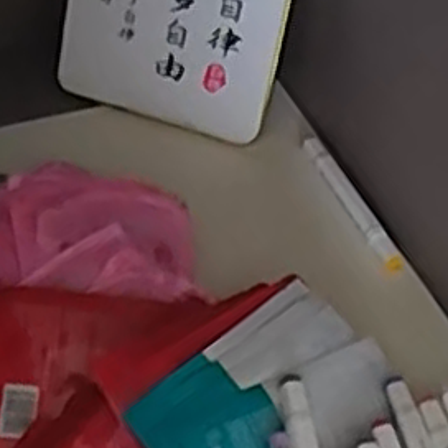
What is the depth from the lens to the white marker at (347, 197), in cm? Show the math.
Opposite edges: (307, 137), (399, 270)
Actual span across the line of sight ≈ 13.1 cm
Span in pixels = √((399 − 307)² + (270 − 137)²) = 162 px
Focal length ≈ 980 px
Distance = focal length × actual span / span in pixels = 980 × 13.1 / 162 = 79.2 cm
